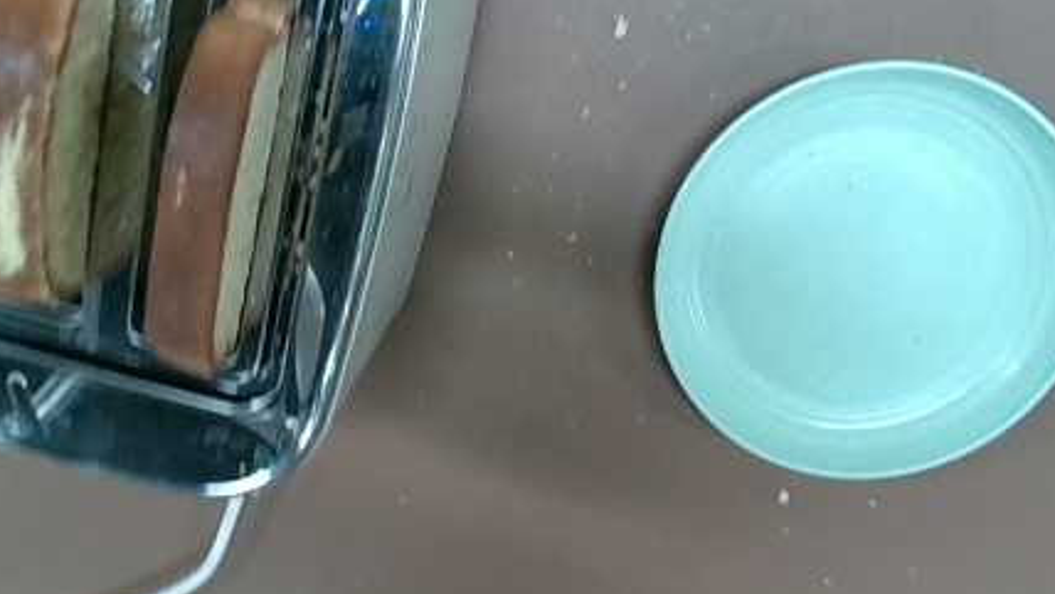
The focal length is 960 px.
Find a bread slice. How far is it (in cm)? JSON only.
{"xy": [230, 99], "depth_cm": 24.0}
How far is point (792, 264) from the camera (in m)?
0.455
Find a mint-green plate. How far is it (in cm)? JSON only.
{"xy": [881, 267], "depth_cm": 45.2}
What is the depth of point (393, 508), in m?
0.524
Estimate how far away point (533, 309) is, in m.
0.480
